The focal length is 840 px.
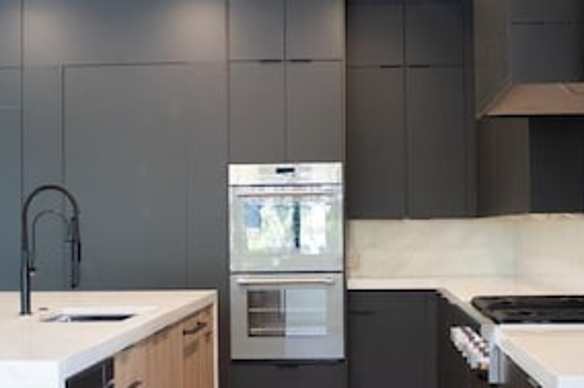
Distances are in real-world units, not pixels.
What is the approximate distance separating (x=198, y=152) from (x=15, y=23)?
1.44 meters

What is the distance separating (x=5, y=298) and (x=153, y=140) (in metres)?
1.68

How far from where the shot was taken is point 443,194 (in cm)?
546

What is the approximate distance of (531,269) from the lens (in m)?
4.92

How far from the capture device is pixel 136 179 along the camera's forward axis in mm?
5231

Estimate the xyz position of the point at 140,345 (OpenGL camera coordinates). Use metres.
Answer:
(-0.52, -0.52, -2.87)

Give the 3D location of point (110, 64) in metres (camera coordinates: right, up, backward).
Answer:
(-1.14, 0.81, -5.28)

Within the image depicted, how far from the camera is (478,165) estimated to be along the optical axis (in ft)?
17.7

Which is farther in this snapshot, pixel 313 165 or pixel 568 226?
pixel 313 165

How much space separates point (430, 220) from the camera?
18.8ft

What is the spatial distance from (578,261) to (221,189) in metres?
2.21

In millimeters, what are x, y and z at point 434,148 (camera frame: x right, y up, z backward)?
(931, 293, -5469)

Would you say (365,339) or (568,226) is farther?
(365,339)

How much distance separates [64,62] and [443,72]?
2.41 meters

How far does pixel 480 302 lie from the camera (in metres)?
3.37

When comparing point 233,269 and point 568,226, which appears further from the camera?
point 233,269

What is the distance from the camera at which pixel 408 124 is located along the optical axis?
5.49 meters

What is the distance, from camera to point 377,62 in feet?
18.1

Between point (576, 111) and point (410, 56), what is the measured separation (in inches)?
87.8

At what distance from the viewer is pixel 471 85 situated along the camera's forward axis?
540 centimetres

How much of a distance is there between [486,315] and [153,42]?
3107mm
